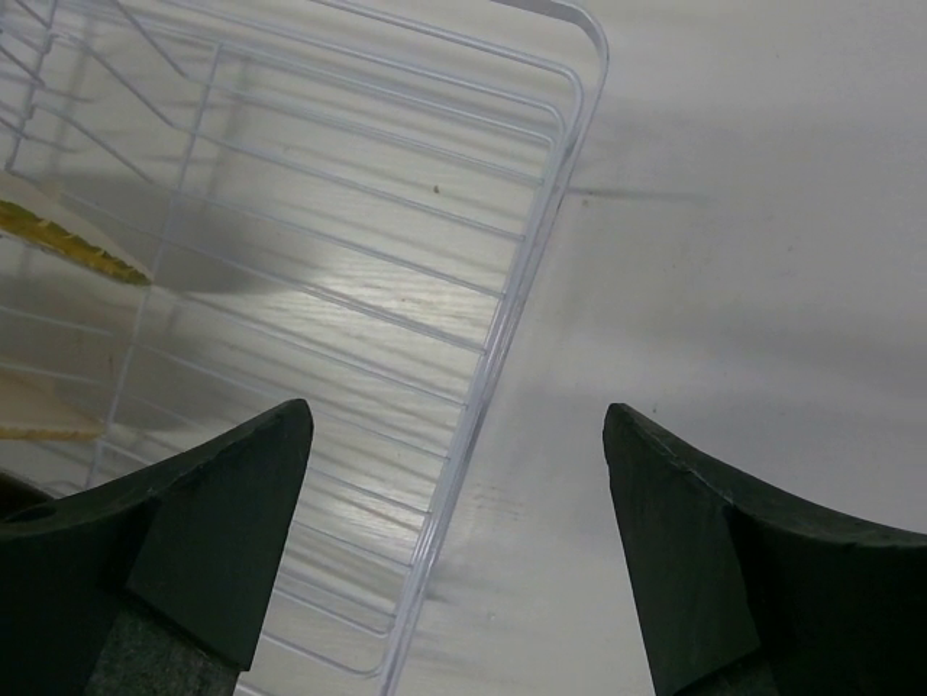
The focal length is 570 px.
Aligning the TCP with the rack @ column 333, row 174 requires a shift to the left.
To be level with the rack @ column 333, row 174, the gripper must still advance 19.4 cm.
